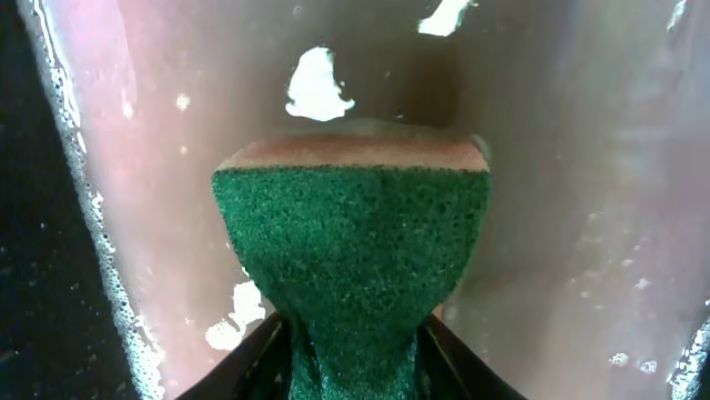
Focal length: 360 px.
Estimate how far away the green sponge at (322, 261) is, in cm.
7.9
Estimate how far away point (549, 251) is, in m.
0.096
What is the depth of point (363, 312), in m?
0.081
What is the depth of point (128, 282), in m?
0.110
